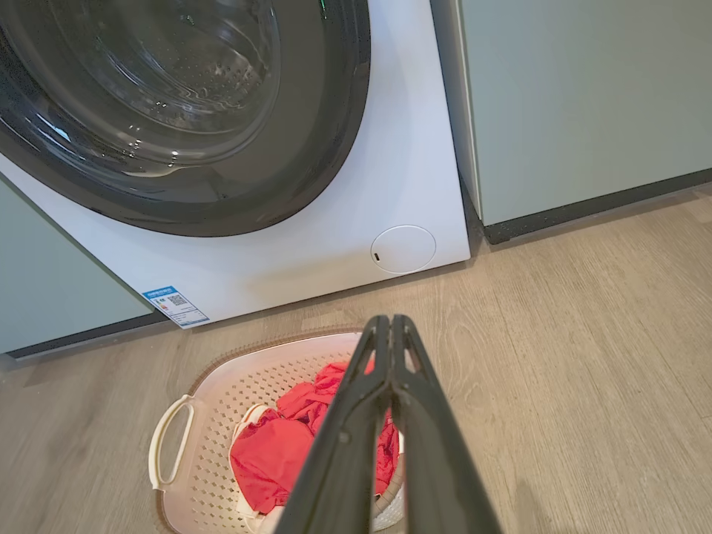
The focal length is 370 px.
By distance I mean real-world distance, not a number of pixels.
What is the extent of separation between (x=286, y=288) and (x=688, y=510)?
0.64m

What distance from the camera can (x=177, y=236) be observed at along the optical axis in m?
0.60

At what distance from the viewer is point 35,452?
73.9 cm

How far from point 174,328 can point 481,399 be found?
67.3 centimetres

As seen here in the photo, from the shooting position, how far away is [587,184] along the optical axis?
1.838 ft

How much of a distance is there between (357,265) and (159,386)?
461mm

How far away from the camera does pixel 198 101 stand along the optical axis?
0.48 metres

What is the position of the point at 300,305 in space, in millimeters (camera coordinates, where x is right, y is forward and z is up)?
(-112, 753, -79)

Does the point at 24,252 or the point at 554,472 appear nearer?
the point at 554,472

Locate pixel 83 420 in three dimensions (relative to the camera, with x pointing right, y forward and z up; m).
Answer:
(-0.542, 0.753, -0.305)

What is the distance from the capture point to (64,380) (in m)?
0.86

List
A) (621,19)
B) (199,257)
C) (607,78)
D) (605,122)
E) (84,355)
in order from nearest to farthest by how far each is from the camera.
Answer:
(621,19)
(607,78)
(605,122)
(199,257)
(84,355)

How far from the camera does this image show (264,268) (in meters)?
0.66

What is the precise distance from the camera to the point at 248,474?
47.4 cm

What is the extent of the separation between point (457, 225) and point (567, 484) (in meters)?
0.39

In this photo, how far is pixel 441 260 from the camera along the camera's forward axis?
2.140 feet

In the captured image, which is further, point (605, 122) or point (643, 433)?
point (605, 122)

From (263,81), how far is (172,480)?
48.0cm

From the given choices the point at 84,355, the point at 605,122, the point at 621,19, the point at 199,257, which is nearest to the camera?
the point at 621,19

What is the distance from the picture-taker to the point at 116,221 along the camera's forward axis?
58.1cm

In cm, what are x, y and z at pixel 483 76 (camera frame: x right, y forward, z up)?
(15.9, 44.5, 24.1)

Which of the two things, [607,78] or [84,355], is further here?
[84,355]

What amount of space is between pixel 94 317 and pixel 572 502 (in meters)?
0.88
